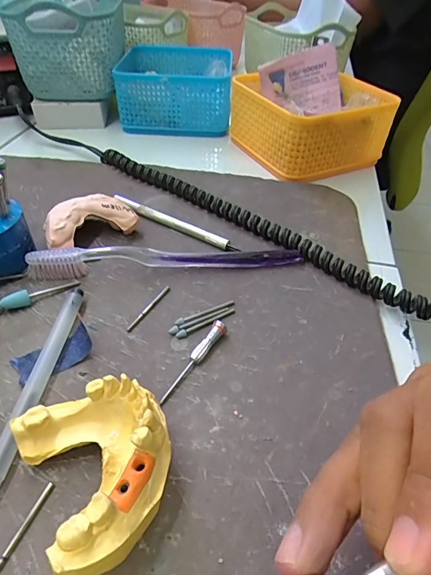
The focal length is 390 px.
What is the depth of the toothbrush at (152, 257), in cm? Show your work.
Opposite edges: (28, 266), (297, 252)
True span parallel to the image plane ≈ 18.8 cm
Span in the image = √((297 - 28)² + (266 - 252)²) = 269 px
Distance from the camera = focal length × true span / span in the image = 390 × 18.8 / 269 = 27.3 cm
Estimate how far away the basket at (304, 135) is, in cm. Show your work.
Opposite edges: (229, 126), (390, 128)
True span parallel to the image plane ≈ 17.1 cm
Span in the image = √((390 - 229)² + (128 - 126)²) = 161 px
Distance from the camera = focal length × true span / span in the image = 390 × 17.1 / 161 = 41.4 cm
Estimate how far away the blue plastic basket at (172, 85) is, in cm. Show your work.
Opposite edges: (114, 89), (230, 89)
True span parallel to the image plane ≈ 14.2 cm
Span in the image = 230 - 114 = 116 px
Distance from the camera = focal length × true span / span in the image = 390 × 14.2 / 116 = 47.7 cm
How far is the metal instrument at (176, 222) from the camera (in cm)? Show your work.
Opposite edges: (114, 197), (239, 250)
True span parallel to the image plane ≈ 10.9 cm
Span in the image = √((239 - 114)² + (250 - 197)²) = 136 px
Distance from the camera = focal length × true span / span in the image = 390 × 10.9 / 136 = 31.3 cm
